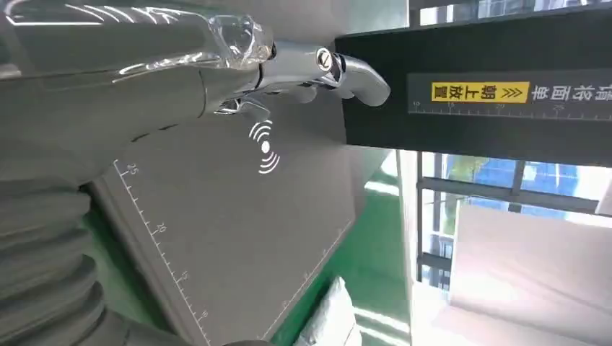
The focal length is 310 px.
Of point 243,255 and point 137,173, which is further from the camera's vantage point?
point 243,255

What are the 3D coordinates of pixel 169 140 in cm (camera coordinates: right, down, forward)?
(-10.5, -2.8, 22.4)

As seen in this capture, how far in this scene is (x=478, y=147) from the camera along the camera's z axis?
0.336 meters

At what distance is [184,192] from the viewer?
0.239 meters

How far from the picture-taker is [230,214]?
28.2cm

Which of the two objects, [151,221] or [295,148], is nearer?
[151,221]

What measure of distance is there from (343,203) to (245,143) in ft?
0.736

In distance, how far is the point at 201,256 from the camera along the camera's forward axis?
0.848 feet

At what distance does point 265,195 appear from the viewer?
320 mm

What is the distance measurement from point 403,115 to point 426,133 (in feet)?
0.115

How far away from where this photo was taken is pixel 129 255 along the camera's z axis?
0.214 metres

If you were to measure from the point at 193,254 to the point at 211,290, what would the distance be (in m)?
0.042

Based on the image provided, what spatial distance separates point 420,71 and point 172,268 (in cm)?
31.1

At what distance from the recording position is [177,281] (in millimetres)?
241

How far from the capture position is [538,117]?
288 millimetres

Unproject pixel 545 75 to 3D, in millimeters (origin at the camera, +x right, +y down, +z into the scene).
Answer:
(205, -91, 272)

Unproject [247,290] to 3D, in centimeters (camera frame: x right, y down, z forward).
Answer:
(-6.6, 11.2, 31.1)

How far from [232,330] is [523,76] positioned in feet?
1.188

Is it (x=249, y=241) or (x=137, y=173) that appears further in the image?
(x=249, y=241)

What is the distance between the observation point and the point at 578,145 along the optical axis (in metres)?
0.276

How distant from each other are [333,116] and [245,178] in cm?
17.0
